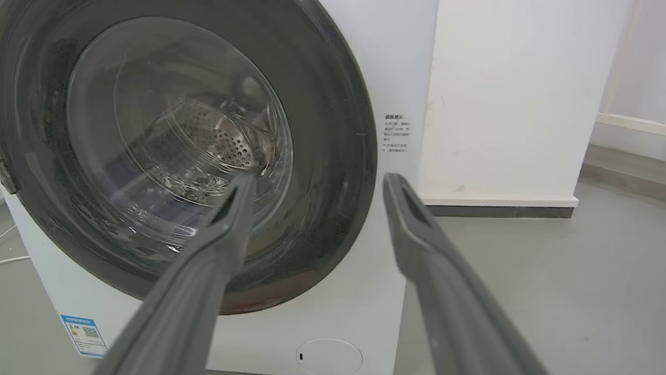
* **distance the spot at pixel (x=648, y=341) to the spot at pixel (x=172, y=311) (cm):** 96.6
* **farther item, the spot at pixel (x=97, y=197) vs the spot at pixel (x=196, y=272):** spot at pixel (x=97, y=197)
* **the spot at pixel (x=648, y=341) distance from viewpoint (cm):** 69.0
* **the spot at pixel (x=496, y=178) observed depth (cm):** 104.6
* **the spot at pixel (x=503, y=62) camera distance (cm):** 88.1
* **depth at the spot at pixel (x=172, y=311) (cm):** 7.1
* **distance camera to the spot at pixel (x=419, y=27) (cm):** 34.2
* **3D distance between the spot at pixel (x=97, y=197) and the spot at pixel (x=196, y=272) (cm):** 47.7
